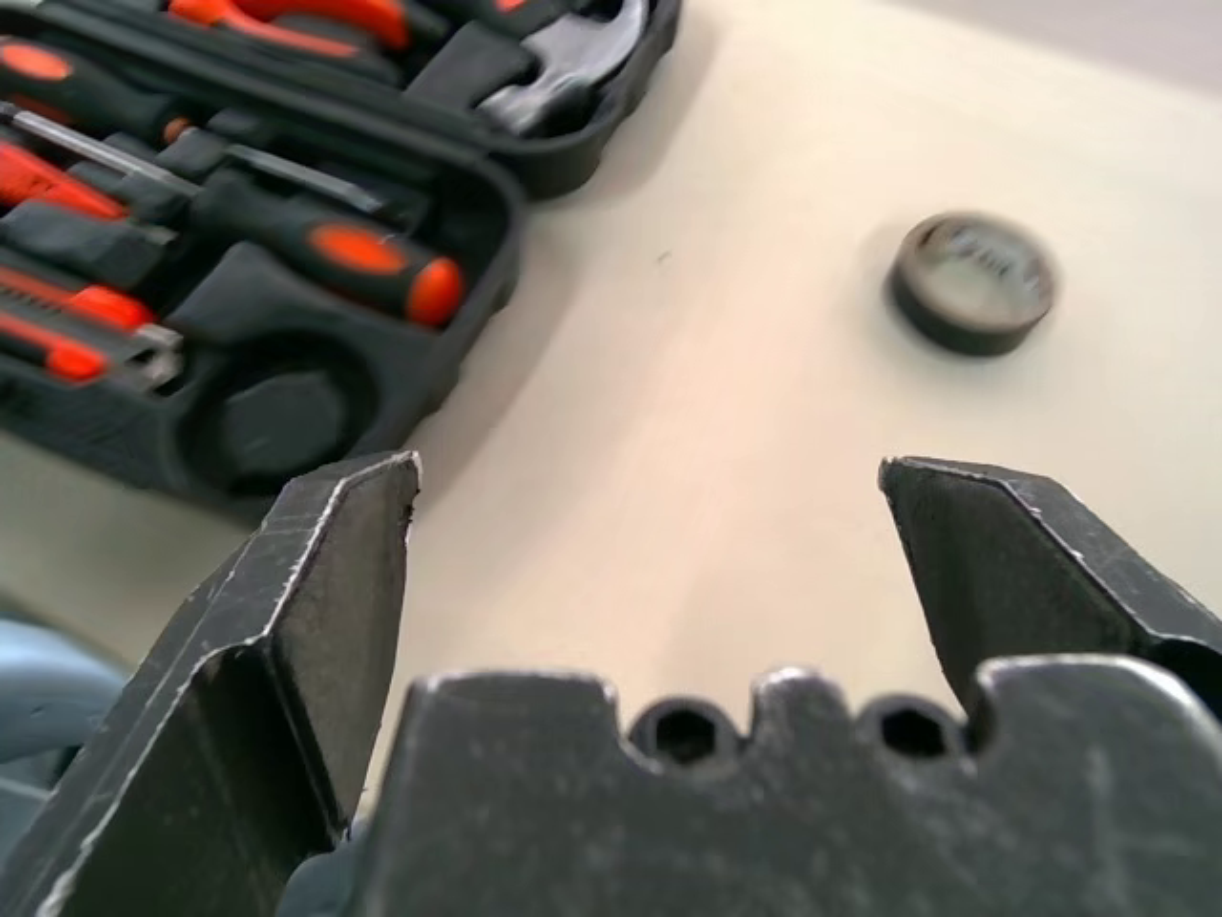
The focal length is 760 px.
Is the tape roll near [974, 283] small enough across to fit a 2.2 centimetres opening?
no
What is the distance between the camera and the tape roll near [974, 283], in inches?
Roughly 10.3 inches from the viewpoint.
